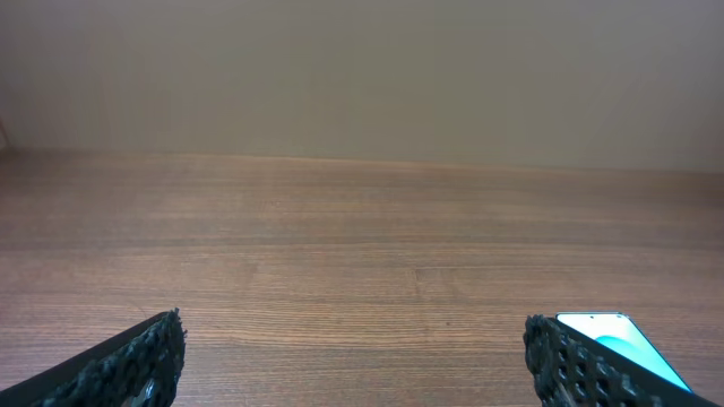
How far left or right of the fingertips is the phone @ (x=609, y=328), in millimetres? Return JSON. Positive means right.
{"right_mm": 216}
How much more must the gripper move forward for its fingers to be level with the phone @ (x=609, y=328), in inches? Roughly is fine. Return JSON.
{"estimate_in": 7}
